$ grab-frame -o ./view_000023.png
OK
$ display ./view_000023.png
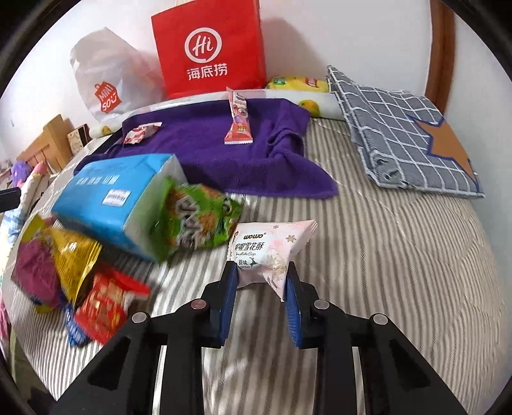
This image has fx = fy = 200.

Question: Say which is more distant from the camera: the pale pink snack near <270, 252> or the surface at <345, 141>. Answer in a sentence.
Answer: Of the pale pink snack near <270, 252> and the surface at <345, 141>, the camera is farther from the surface at <345, 141>.

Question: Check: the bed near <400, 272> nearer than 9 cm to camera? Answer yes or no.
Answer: no

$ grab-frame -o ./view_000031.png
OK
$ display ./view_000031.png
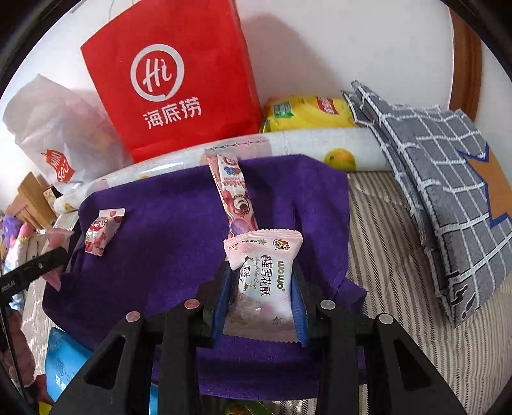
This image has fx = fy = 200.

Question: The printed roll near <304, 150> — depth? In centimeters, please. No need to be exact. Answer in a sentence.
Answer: Seen from the camera, the printed roll near <304, 150> lies at a depth of 20 cm.

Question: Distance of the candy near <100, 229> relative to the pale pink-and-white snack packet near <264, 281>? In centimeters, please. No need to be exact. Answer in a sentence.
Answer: The estimated distance from the candy near <100, 229> to the pale pink-and-white snack packet near <264, 281> is 23 cm.

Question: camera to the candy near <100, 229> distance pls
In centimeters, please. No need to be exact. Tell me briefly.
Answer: The camera depth at the candy near <100, 229> is 19 cm.

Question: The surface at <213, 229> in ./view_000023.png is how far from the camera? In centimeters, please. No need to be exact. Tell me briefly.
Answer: The surface at <213, 229> in ./view_000023.png sits 14 cm from the camera.

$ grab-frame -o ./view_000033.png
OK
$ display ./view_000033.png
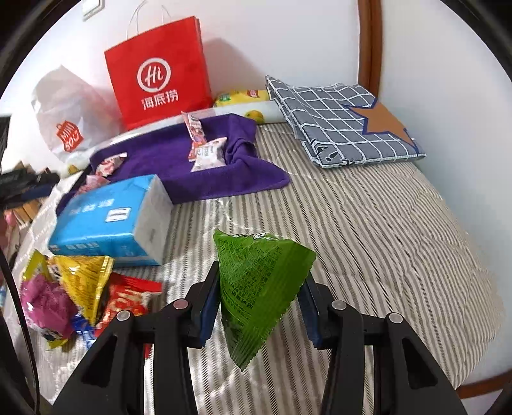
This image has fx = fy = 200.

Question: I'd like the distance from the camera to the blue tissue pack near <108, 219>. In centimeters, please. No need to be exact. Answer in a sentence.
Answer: From the viewpoint of this photo, the blue tissue pack near <108, 219> is 14 cm away.

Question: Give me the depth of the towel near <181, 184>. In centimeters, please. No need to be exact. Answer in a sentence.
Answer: The towel near <181, 184> appears at a camera distance of 21 cm.

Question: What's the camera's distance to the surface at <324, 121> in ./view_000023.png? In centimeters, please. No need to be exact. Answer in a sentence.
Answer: The distance from the camera to the surface at <324, 121> in ./view_000023.png comes out to 31 cm.

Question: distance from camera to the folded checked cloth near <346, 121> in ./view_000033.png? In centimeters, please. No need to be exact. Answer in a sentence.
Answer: From where the picture was taken, the folded checked cloth near <346, 121> in ./view_000033.png is about 32 cm away.

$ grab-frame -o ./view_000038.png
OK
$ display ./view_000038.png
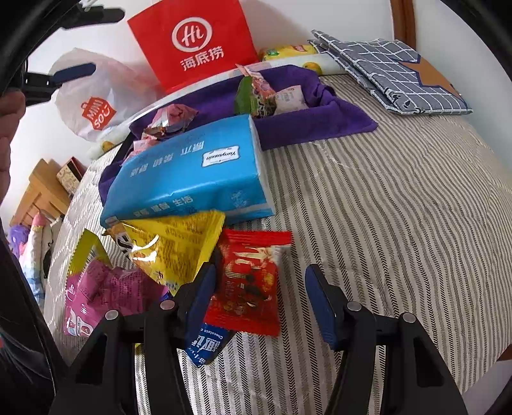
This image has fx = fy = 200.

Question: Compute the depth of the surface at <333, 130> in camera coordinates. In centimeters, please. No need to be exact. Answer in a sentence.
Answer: Relative to the camera, the surface at <333, 130> sits at a depth of 19 cm.

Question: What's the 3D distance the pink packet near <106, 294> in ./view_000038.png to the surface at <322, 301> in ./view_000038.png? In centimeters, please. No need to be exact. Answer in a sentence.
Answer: Taking depth into account, the pink packet near <106, 294> in ./view_000038.png and the surface at <322, 301> in ./view_000038.png are 15 cm apart.

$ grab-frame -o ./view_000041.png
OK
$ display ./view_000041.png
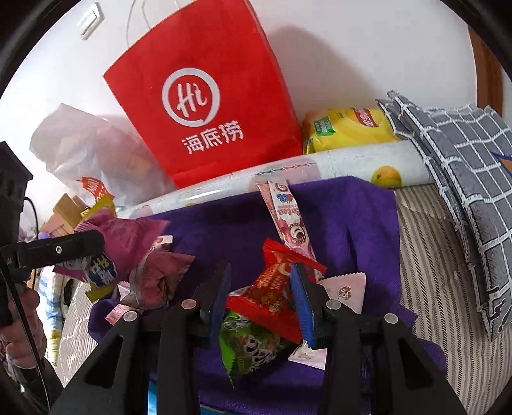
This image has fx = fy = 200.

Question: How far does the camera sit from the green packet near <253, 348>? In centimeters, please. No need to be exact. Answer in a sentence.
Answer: The green packet near <253, 348> has a depth from the camera of 10 cm.

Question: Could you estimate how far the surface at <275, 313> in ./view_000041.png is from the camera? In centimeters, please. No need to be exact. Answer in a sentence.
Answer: The estimated depth of the surface at <275, 313> in ./view_000041.png from the camera is 11 cm.

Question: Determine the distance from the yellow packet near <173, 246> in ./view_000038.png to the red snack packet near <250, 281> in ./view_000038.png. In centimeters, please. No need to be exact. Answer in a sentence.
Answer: The real-world distance between the yellow packet near <173, 246> in ./view_000038.png and the red snack packet near <250, 281> in ./view_000038.png is approximately 5 cm.

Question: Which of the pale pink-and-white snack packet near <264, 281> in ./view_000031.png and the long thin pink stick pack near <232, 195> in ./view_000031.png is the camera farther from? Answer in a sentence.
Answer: Given the pale pink-and-white snack packet near <264, 281> in ./view_000031.png and the long thin pink stick pack near <232, 195> in ./view_000031.png, the farther one from the lens is the long thin pink stick pack.

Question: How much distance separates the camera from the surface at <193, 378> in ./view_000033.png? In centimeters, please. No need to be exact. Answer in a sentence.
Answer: The surface at <193, 378> in ./view_000033.png has a depth from the camera of 10 cm.

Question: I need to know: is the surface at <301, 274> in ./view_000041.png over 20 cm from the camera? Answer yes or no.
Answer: no

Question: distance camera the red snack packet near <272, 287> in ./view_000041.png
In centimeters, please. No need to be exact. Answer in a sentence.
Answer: The distance between the lens and the red snack packet near <272, 287> in ./view_000041.png is 12 cm.

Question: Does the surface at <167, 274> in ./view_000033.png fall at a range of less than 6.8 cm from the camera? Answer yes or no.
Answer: no

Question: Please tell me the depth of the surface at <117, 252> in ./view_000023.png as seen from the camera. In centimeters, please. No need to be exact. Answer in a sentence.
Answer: The surface at <117, 252> in ./view_000023.png is at a depth of 16 cm.

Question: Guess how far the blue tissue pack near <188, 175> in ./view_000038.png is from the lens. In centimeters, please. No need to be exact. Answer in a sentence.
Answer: The blue tissue pack near <188, 175> in ./view_000038.png has a depth from the camera of 13 cm.

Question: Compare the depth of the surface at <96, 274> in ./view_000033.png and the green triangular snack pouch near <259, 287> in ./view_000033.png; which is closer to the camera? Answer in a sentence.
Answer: Looking at the surface at <96, 274> in ./view_000033.png and the green triangular snack pouch near <259, 287> in ./view_000033.png, what sits nearer the lens is the green triangular snack pouch near <259, 287> in ./view_000033.png.

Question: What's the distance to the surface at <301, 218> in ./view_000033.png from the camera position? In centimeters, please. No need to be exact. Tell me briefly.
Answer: The surface at <301, 218> in ./view_000033.png sits 21 cm from the camera.

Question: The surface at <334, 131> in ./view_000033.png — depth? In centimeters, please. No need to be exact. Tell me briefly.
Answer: The depth of the surface at <334, 131> in ./view_000033.png is 29 cm.

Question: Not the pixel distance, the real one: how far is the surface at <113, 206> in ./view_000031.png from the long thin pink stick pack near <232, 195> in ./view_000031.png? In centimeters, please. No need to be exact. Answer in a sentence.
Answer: Going straight from the surface at <113, 206> in ./view_000031.png to the long thin pink stick pack near <232, 195> in ./view_000031.png covers 20 cm.

